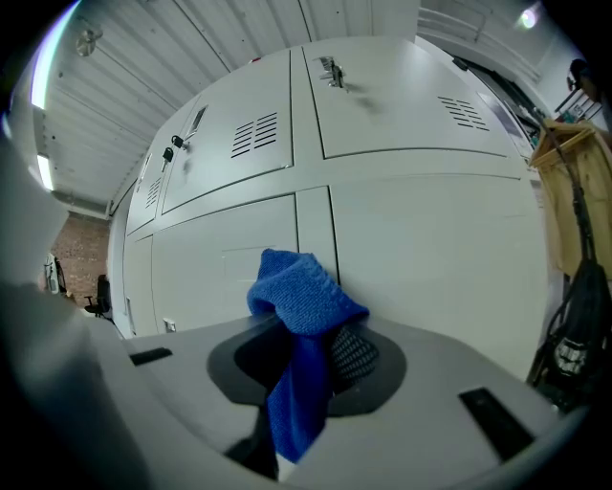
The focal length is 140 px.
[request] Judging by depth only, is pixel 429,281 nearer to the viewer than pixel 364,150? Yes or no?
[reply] yes
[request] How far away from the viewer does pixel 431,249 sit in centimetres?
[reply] ~9.6 cm
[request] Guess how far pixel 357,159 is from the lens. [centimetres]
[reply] ~12.1 cm
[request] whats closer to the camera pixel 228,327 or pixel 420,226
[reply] pixel 228,327
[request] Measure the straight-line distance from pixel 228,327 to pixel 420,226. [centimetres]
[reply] ~15.2 cm
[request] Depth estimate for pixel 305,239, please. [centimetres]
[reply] ~12.3 cm
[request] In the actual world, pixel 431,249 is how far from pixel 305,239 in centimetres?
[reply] ~10.7 cm
